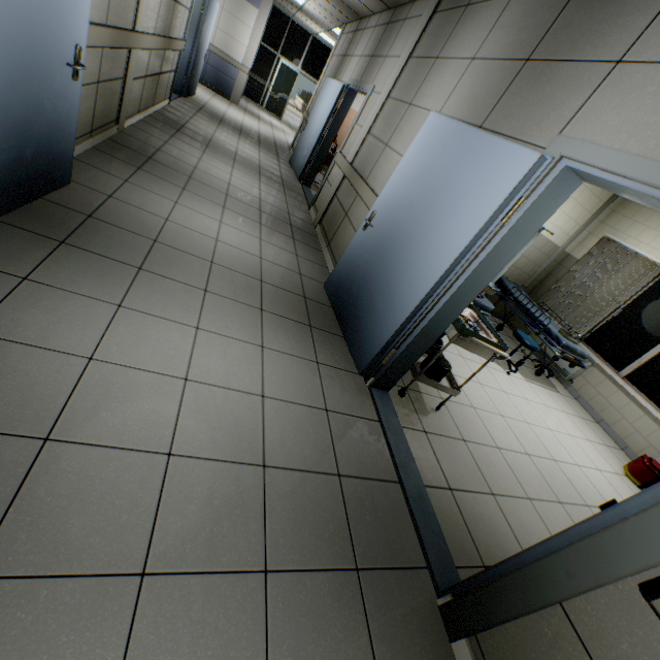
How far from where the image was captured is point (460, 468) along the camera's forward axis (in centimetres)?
275

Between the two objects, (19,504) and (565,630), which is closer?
(19,504)

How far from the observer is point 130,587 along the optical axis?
1.22 metres

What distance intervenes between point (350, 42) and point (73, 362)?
29.6 ft

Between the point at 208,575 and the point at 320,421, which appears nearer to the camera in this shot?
the point at 208,575

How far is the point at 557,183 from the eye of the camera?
198 cm

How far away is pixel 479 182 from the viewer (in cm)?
231

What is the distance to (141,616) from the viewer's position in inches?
46.4

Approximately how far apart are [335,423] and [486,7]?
4.05 metres

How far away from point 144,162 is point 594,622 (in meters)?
5.36

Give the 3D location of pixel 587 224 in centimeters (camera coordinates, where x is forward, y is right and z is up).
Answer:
(642, 501, 206)

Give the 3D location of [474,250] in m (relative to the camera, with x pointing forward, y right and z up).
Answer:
(2.28, 1.00, 0.55)

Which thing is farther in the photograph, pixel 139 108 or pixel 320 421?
pixel 139 108

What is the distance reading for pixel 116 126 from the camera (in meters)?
4.18

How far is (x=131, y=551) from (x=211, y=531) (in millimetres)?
315

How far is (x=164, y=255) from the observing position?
2.85m

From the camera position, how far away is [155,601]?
1.22m

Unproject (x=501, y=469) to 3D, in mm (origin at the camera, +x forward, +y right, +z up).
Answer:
(3053, 1588, -1293)

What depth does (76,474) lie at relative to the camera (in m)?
1.39

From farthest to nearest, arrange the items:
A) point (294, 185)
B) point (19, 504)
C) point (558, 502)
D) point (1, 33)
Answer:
1. point (294, 185)
2. point (558, 502)
3. point (1, 33)
4. point (19, 504)

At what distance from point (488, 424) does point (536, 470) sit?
0.61 metres

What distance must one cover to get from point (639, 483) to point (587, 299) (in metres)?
3.27

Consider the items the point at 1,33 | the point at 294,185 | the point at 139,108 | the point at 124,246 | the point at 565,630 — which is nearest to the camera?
the point at 565,630
